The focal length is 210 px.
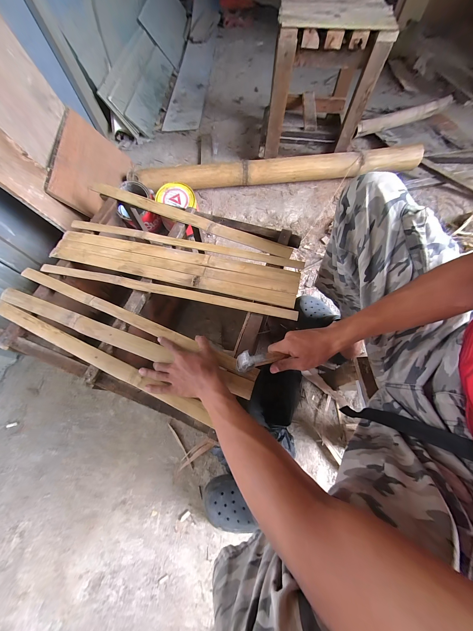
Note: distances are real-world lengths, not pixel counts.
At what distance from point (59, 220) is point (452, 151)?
5.594 feet

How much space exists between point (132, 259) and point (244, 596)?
63.7 cm

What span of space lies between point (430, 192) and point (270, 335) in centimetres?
97.3

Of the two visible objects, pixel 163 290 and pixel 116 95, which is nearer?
pixel 163 290

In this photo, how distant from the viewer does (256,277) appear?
528 mm

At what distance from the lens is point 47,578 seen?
0.550 metres

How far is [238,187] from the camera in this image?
1.000 meters

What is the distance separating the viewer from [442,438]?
0.296 m

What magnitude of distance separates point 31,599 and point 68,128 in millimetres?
1444

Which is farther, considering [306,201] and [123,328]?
[306,201]

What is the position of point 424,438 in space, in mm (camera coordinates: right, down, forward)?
(273, 179, 311)

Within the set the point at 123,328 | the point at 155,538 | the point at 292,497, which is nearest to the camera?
the point at 292,497

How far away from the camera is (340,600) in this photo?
0.467ft

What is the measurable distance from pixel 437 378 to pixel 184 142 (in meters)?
1.466

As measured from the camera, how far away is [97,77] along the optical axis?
3.898 feet

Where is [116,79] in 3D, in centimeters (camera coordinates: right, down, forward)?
(-59.7, -118.0, 106.8)

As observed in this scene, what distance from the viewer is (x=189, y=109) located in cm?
126.6

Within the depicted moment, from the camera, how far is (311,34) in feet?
2.296

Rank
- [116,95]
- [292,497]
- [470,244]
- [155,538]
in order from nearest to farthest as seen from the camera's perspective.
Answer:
[292,497] < [155,538] < [470,244] < [116,95]

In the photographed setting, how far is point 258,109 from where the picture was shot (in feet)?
4.278

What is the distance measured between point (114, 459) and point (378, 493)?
0.693 m

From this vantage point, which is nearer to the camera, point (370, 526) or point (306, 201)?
point (370, 526)

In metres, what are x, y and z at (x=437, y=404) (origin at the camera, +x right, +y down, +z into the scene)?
(0.302, 0.133, 0.321)
